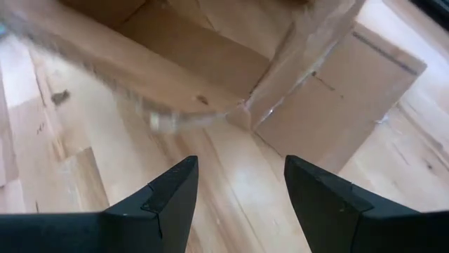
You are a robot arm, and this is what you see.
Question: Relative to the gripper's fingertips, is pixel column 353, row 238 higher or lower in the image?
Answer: lower

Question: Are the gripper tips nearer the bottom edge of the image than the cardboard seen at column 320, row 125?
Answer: yes

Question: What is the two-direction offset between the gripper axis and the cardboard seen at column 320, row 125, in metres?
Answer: right 0.108 / down 0.039

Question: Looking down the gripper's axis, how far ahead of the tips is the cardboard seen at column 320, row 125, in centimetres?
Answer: 16.5

